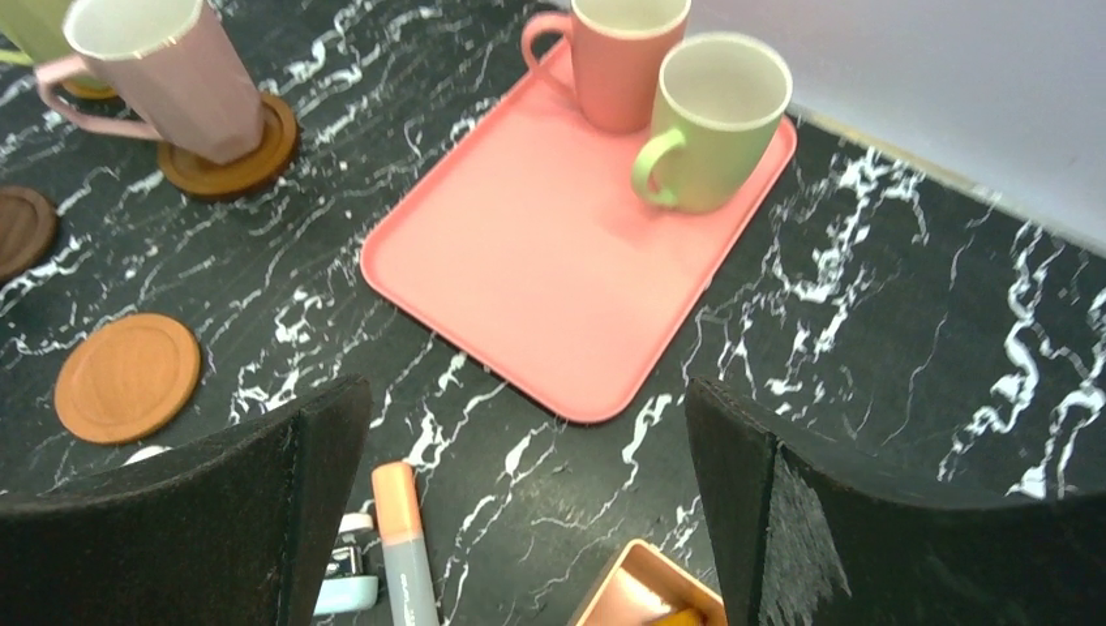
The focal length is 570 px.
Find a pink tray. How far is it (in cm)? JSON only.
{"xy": [551, 273], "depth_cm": 40.7}
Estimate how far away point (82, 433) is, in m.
0.35
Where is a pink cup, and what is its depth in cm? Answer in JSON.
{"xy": [193, 72], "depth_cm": 36.4}
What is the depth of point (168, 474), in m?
0.08
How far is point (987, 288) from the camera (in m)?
0.40
